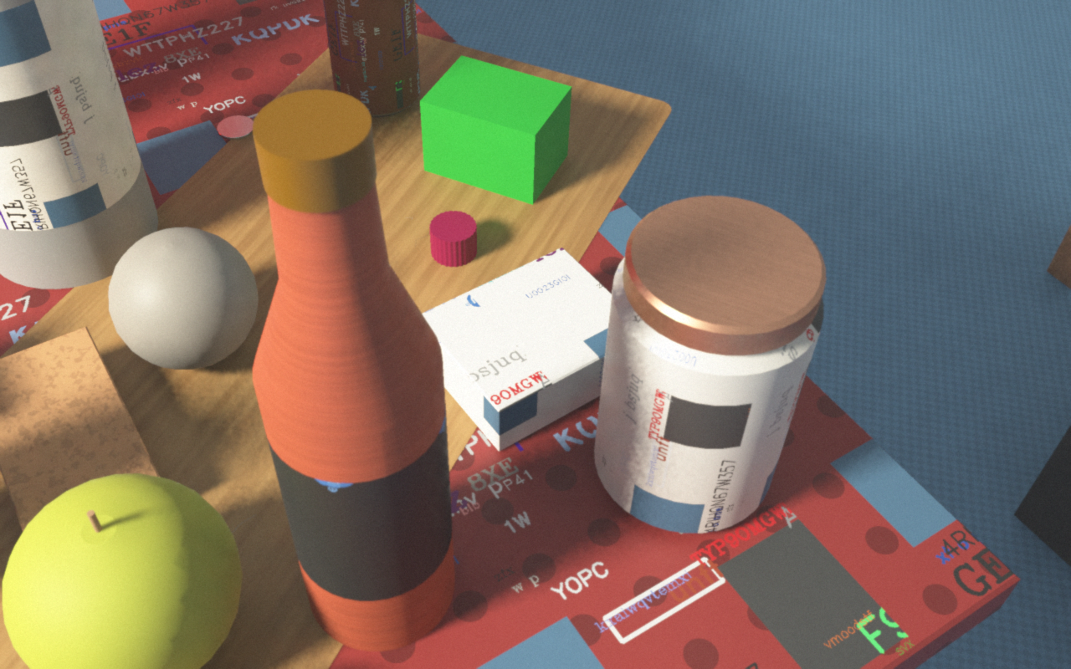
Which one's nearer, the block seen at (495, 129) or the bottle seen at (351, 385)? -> The bottle
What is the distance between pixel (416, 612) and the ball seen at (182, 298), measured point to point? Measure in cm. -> 17 cm
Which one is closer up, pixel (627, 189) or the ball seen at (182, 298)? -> The ball seen at (182, 298)
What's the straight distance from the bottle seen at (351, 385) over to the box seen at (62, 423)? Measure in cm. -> 22 cm
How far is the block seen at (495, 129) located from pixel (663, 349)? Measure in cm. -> 24 cm
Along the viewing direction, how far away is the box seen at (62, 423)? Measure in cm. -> 47 cm
